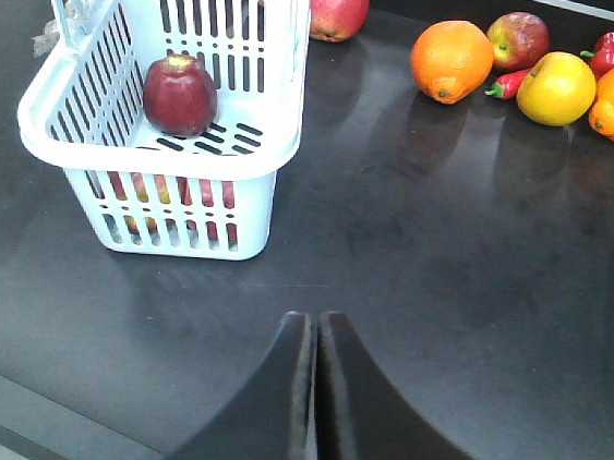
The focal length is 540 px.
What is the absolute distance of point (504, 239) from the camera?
0.529 m

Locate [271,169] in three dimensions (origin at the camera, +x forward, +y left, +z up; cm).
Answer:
(37.3, 2.5, 4.2)

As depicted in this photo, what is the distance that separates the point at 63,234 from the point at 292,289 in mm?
216

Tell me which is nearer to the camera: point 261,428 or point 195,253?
point 261,428

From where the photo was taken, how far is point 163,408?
40.6 cm

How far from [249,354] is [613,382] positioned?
0.295 metres

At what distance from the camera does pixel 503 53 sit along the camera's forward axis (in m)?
0.669

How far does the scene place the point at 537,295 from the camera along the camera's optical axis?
1.604 feet

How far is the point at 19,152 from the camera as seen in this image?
56.2 centimetres

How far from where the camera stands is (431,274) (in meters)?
0.497

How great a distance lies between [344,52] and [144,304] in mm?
436

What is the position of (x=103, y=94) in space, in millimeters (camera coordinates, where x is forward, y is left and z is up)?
(482, 181, 121)

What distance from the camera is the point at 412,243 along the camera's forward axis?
51.9 centimetres

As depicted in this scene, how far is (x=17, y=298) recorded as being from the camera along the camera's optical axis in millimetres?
457

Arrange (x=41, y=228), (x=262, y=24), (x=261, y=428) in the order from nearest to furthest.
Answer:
1. (x=261, y=428)
2. (x=41, y=228)
3. (x=262, y=24)

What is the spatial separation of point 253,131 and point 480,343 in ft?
1.065

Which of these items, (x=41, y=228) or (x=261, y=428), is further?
(x=41, y=228)

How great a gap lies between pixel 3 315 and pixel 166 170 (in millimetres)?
204

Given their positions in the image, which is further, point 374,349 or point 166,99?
point 166,99

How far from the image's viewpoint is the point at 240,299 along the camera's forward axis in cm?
46.8

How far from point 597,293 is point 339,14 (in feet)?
1.428

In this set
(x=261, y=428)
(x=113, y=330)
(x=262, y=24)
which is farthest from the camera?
(x=262, y=24)

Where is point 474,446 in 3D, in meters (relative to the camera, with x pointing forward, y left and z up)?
(0.400, -0.123, -0.159)
